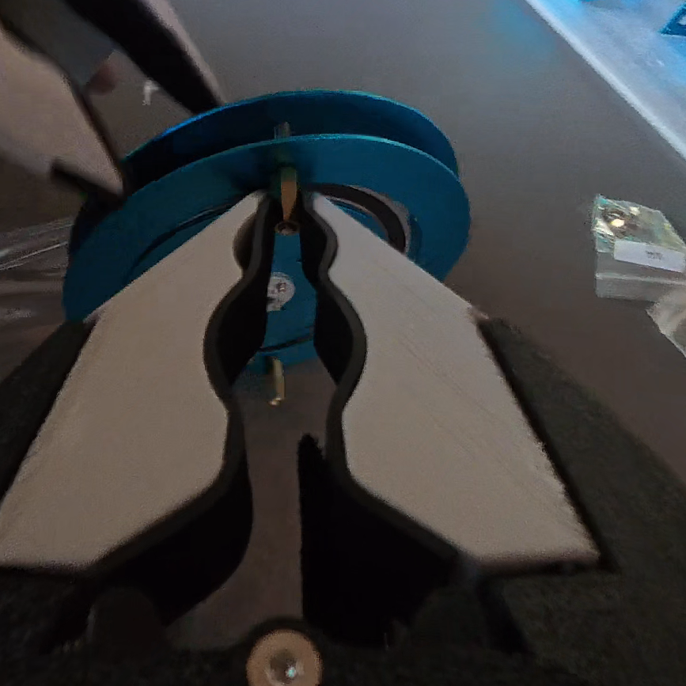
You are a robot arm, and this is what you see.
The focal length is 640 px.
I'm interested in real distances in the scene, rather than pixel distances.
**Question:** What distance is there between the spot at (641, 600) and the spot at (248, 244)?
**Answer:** Approx. 78 mm.

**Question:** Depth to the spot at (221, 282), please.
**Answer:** Approx. 101 mm.

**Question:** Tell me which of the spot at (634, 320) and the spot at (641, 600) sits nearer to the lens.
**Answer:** The spot at (641, 600).

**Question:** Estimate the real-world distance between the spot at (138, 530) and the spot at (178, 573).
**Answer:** Approx. 8 mm.

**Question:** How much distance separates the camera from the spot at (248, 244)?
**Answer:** Approx. 114 mm.

